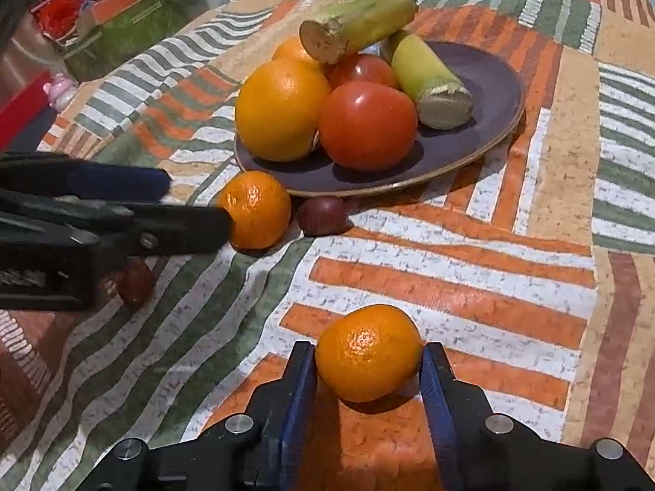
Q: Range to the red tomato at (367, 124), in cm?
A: It's roughly 16.9 cm from the lens.
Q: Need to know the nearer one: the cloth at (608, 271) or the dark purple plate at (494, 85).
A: That's the cloth.
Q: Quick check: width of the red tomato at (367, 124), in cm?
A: 4.9 cm wide.
